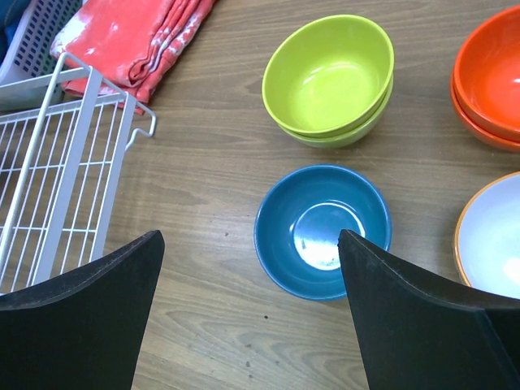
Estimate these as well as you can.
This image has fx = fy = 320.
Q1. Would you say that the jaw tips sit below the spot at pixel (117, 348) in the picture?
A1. no

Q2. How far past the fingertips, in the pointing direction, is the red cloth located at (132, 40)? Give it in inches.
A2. 14.9 inches

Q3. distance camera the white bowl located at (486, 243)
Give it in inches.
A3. 9.7 inches

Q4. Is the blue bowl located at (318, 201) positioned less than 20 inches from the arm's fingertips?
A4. yes

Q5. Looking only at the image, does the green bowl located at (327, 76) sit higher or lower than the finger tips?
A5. higher

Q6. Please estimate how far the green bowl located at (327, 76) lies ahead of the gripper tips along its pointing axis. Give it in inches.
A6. 8.2 inches

